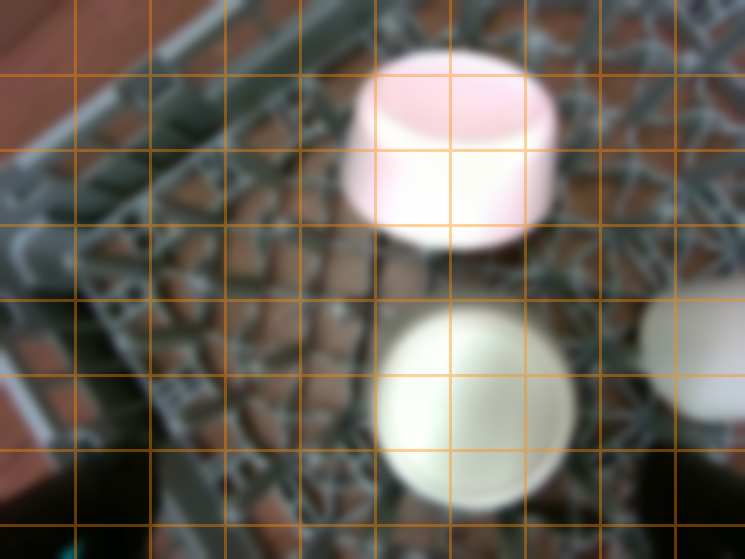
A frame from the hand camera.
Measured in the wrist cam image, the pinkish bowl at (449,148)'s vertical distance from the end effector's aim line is 3 centimeters up.
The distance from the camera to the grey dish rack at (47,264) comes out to 32 centimeters.
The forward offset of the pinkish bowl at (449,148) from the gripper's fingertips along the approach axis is 15 centimeters.
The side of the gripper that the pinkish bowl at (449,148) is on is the right.
